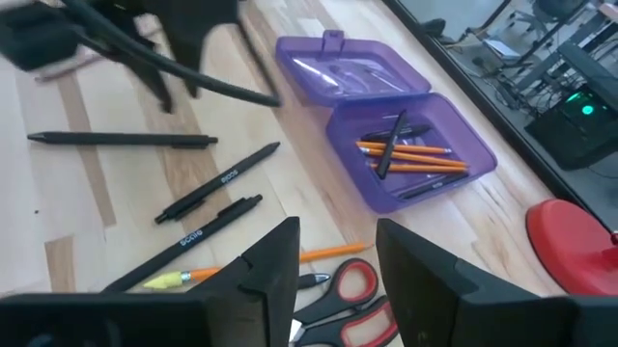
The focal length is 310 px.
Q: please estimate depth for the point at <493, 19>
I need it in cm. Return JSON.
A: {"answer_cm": 308.3}
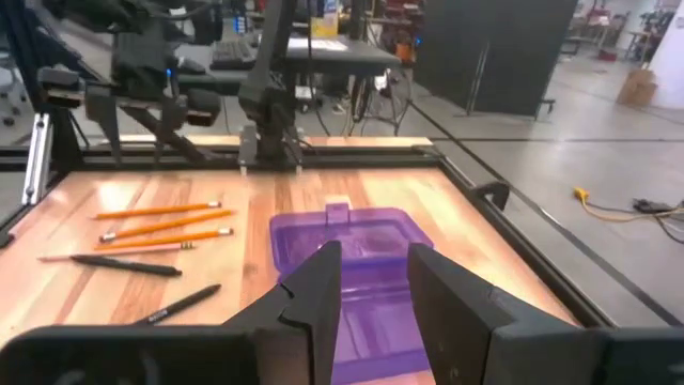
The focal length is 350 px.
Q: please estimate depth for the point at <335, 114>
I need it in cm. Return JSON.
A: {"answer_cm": 364.7}
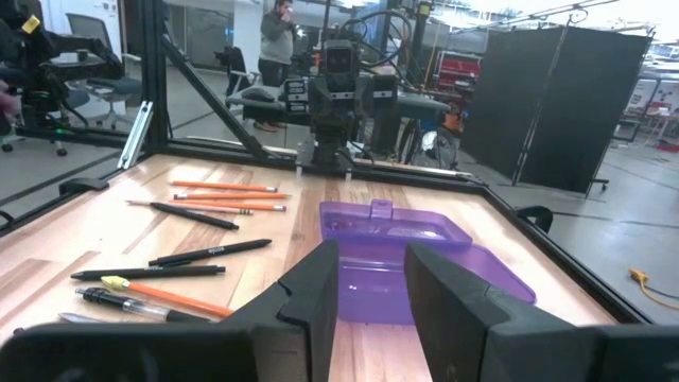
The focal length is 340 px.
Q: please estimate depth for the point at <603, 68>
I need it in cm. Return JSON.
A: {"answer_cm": 348.1}
